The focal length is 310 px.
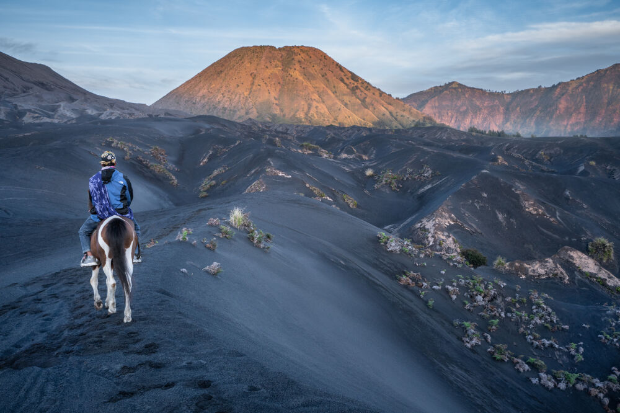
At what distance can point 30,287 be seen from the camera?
5.77m

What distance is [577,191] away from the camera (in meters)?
24.6

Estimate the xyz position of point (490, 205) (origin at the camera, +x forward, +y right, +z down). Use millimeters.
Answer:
(21500, 12579, -65)

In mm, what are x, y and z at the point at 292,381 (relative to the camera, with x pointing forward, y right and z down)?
(3717, -213, 2108)

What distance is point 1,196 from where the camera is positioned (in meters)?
13.4

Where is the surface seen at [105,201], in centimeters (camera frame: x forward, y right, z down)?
(457, -302, -7)

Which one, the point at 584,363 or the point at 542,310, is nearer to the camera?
the point at 584,363

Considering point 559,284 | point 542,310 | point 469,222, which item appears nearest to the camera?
point 542,310

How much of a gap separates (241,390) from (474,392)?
20.0ft

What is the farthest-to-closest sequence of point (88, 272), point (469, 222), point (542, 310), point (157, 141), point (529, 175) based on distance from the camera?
point (157, 141) > point (529, 175) > point (469, 222) > point (542, 310) > point (88, 272)

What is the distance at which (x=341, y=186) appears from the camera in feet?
90.7

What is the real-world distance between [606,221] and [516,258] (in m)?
9.92

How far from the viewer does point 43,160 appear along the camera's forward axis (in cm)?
1920

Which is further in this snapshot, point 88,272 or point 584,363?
point 584,363

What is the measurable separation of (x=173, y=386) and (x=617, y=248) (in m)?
25.2

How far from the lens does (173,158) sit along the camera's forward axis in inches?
1395

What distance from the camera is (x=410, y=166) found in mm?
34906

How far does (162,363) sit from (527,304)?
499 inches

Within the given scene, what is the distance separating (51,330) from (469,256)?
17118mm

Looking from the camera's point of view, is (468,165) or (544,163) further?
(544,163)

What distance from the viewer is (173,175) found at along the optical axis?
95.7 feet

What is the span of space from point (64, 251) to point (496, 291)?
48.0 feet

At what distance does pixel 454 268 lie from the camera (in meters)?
12.8
